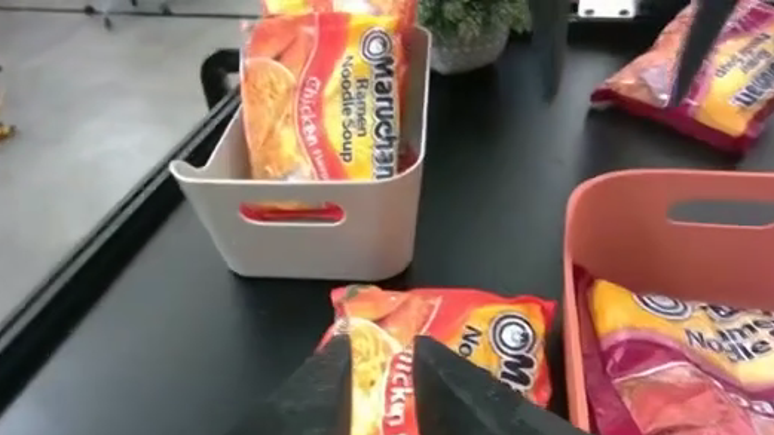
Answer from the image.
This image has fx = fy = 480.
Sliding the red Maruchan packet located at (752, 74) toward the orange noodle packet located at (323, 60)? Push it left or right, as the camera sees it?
left
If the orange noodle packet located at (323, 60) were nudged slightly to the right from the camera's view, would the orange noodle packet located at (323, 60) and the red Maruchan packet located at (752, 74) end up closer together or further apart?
closer together
